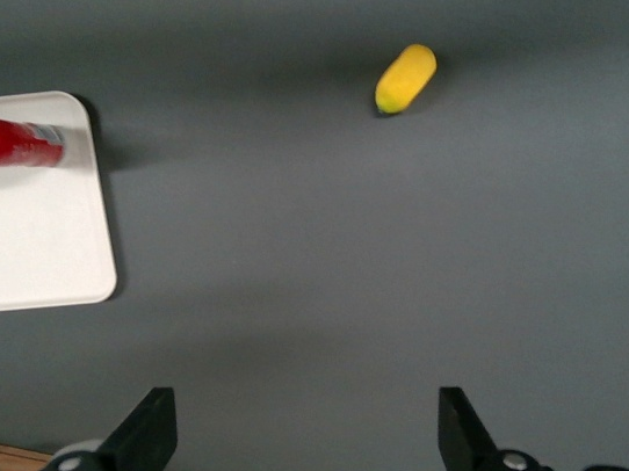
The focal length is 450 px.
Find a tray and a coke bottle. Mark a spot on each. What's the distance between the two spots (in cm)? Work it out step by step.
Tray: pixel (35, 254), depth ≈ 58.1 cm
Coke bottle: pixel (6, 142), depth ≈ 44.1 cm
Gap in the image plane ≈ 13.3 cm
Depth gap = 58.1 - 44.1 = 14.0 cm
Straight-line distance = √(gap in the image plane² + depth gap²) = √(13.3² + 14.0²) = 19.3 cm
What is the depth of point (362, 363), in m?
0.604
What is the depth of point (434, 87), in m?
0.543
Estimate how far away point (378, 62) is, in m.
0.539
